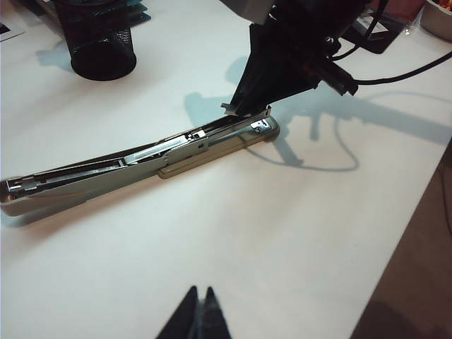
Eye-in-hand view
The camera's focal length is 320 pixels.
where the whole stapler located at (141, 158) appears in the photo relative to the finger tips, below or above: Above
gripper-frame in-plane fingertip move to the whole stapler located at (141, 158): Left: 0.081 m, down: 0.061 m
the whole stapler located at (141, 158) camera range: 0.311 m
